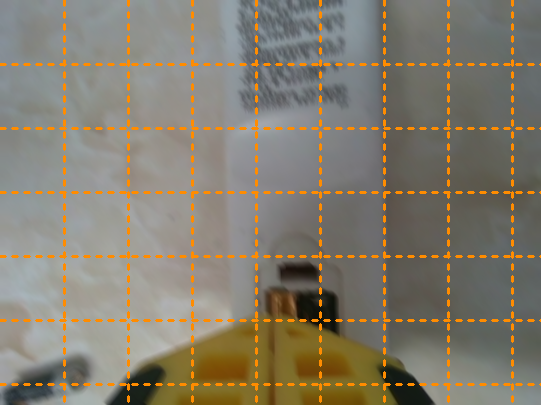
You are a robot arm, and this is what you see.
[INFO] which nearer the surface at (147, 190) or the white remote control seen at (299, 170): The white remote control seen at (299, 170).
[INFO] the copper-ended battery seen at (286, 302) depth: 0.098 metres.
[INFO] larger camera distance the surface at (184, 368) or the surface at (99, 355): The surface at (99, 355).
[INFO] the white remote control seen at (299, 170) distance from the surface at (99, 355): 0.120 metres.
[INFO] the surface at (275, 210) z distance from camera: 0.098 metres.
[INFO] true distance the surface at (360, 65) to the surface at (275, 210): 0.047 metres.
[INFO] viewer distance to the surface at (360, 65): 0.090 metres.
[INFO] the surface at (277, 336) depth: 0.076 metres.
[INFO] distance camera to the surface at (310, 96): 0.094 metres.
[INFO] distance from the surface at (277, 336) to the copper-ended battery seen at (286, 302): 0.021 metres.
